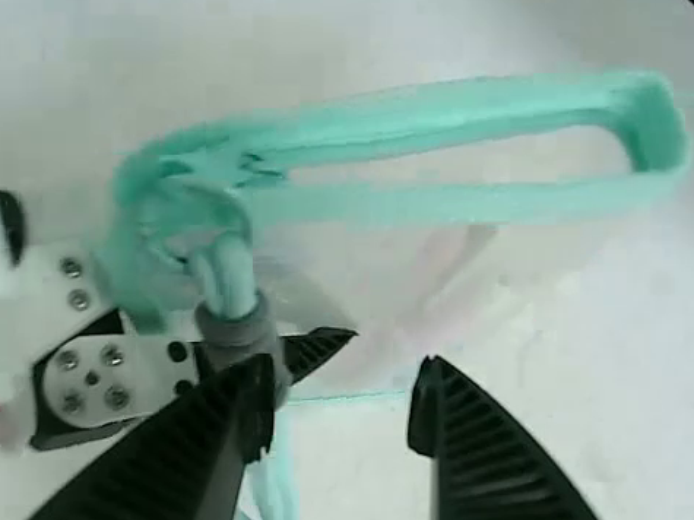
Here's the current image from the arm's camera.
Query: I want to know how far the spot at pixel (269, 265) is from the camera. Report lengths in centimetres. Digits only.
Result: 33.7
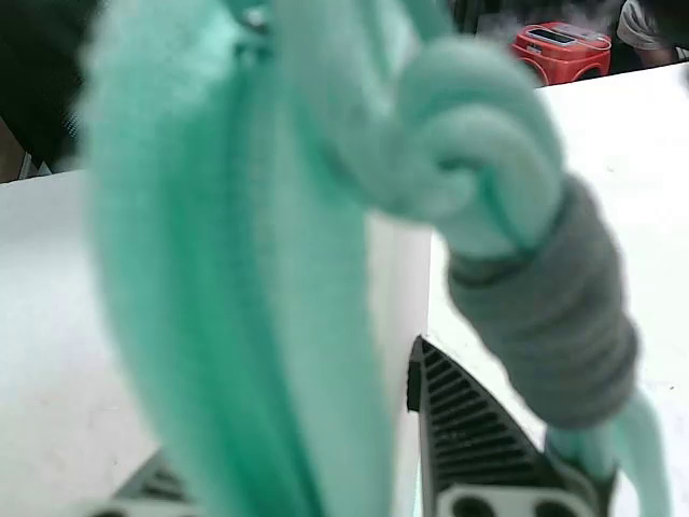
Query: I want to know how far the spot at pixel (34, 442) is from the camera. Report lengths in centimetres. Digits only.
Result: 23.9
